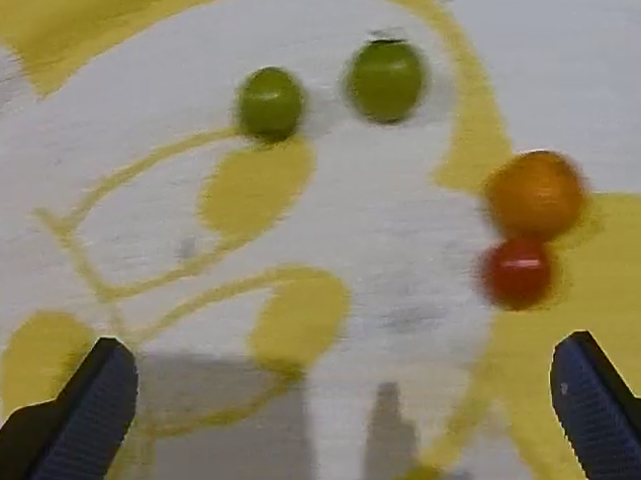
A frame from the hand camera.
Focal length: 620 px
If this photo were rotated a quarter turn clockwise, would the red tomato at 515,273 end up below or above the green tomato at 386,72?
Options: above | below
below
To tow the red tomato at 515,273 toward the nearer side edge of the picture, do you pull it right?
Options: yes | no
yes
